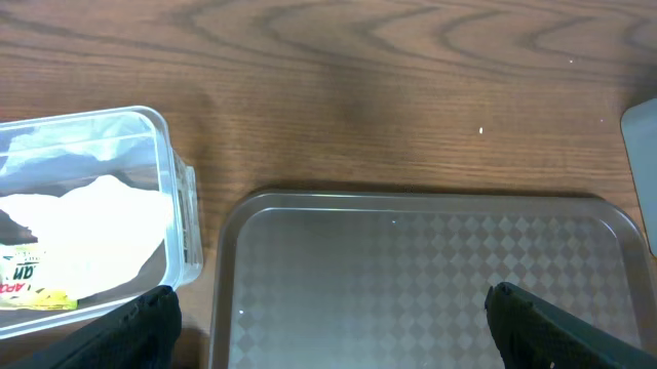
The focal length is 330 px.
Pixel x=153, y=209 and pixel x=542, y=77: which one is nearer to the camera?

Pixel x=153, y=209.

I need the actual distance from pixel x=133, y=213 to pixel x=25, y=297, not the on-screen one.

About 102 millimetres.

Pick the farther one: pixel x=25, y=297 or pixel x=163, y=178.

Pixel x=25, y=297.

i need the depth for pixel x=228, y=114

About 338 millimetres.

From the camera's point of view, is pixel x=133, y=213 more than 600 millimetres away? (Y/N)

N.

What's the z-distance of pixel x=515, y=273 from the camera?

About 321 millimetres.

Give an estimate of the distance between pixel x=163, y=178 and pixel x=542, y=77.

About 411 millimetres.

